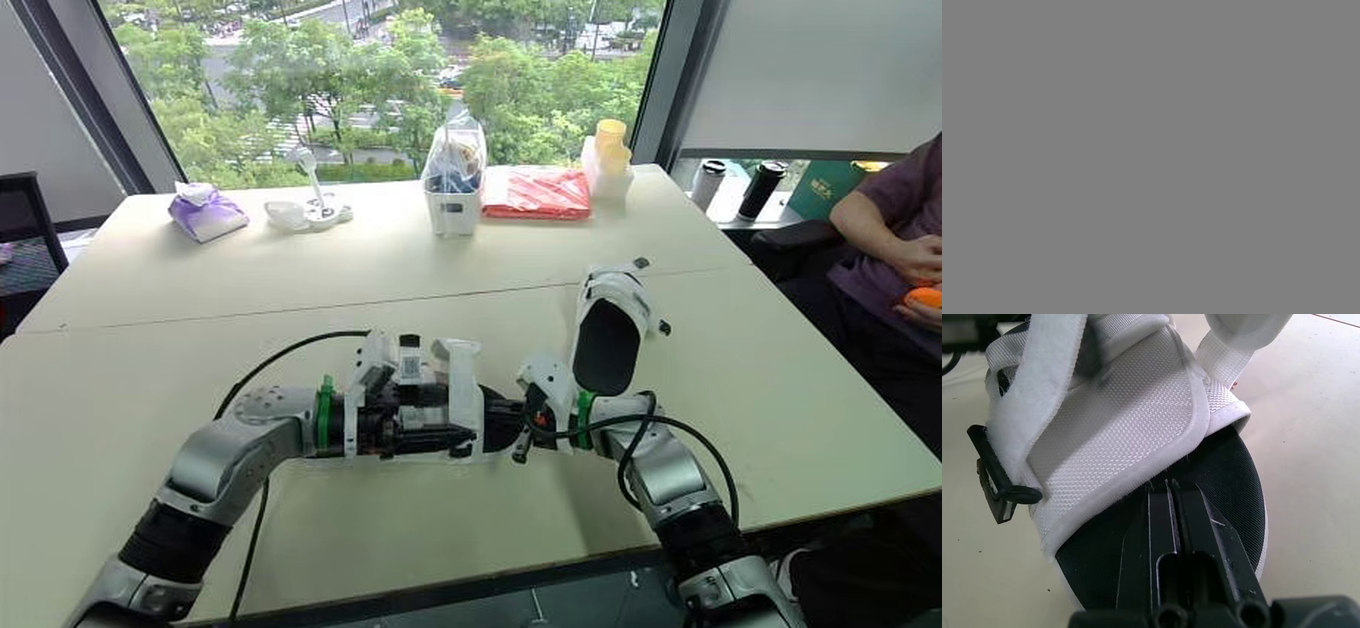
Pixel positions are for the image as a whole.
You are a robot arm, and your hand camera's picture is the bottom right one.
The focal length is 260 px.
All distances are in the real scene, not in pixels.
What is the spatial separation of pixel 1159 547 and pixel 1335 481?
0.109 m

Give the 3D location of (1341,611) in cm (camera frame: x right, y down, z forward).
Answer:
(2.7, 2.0, 3.5)

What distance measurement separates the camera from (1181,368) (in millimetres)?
89

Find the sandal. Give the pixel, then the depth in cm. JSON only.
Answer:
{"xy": [1112, 431], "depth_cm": 8.4}

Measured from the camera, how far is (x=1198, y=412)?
0.083 meters

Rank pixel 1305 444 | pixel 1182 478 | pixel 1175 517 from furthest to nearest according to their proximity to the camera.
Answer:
pixel 1305 444 > pixel 1182 478 > pixel 1175 517

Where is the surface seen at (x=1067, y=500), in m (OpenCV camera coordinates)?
(-0.026, 0.009, 0.080)

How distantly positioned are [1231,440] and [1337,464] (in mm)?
71

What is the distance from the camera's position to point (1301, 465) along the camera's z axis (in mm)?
130

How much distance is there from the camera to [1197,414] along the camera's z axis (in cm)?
8.3

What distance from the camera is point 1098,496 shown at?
7.8 cm

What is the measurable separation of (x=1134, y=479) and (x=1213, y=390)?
0.047 meters

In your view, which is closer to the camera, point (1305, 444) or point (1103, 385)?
point (1103, 385)

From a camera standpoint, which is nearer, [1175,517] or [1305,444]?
[1175,517]

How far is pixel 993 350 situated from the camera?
8.7 centimetres

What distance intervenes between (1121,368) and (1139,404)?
1.6cm

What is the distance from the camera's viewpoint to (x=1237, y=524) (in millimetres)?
88

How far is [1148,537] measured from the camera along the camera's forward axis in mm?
63
